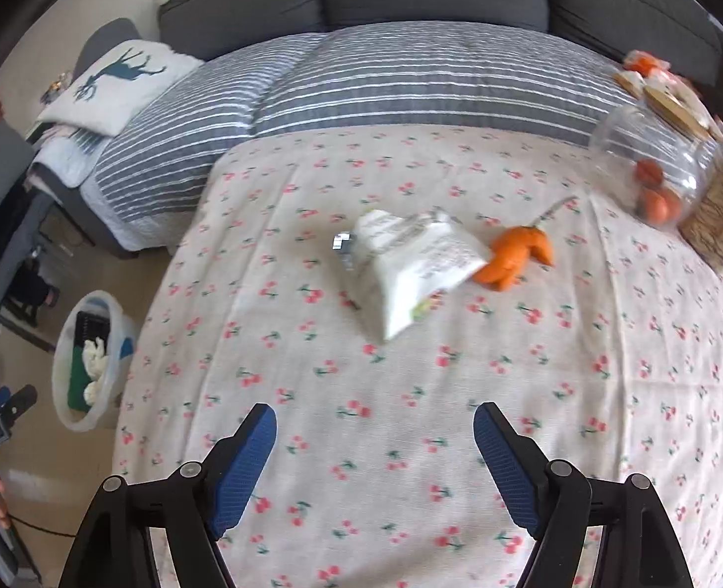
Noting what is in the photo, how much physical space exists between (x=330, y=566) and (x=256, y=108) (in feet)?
1.751

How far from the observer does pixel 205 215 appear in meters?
0.309

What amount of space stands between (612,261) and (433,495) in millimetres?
227

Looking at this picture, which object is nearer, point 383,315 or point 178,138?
point 383,315

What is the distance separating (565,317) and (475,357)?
76 mm

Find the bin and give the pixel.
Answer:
(71,410)

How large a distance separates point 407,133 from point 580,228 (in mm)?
199

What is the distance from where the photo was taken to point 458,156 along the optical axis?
0.275 m

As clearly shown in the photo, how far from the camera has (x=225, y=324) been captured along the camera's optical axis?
0.224 m

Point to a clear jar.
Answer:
(641, 176)

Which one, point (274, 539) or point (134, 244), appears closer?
point (274, 539)

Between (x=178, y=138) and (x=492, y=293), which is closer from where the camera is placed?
(x=492, y=293)

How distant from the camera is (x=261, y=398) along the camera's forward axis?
190mm

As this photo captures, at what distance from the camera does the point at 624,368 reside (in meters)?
0.149

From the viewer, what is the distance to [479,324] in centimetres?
19.1

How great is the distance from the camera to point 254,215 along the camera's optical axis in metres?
0.282

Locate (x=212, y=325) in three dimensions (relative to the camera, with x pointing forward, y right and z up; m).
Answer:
(0.226, -0.120, -0.023)

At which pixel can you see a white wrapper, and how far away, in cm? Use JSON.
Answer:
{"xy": [413, 261], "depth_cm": 18.9}

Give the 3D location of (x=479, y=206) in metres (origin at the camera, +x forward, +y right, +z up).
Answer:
(0.241, 0.100, 0.077)

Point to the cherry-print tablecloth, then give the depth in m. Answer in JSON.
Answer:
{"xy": [374, 424], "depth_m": 0.170}

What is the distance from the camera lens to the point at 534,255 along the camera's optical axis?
20.4cm
